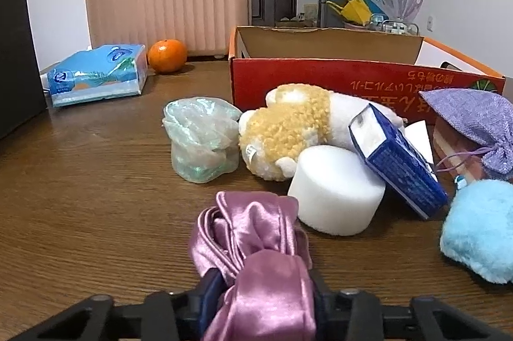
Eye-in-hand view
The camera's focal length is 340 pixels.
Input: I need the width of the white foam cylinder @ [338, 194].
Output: 5.5 cm.
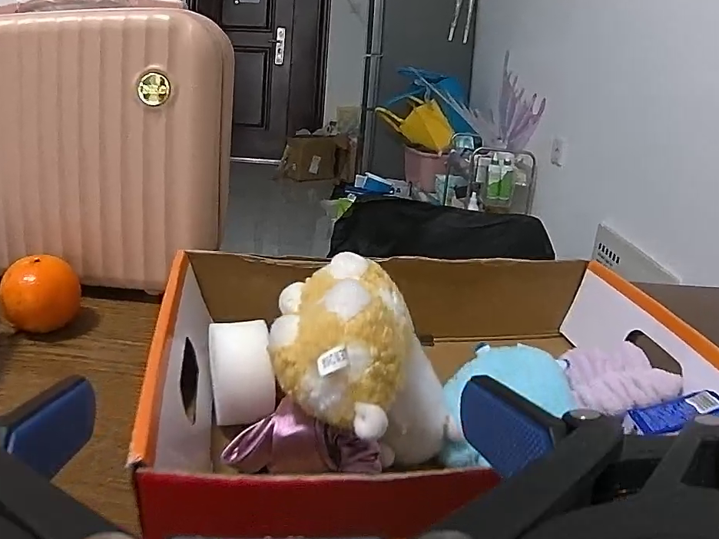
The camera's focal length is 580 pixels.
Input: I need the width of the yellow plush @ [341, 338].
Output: 5.6 cm.
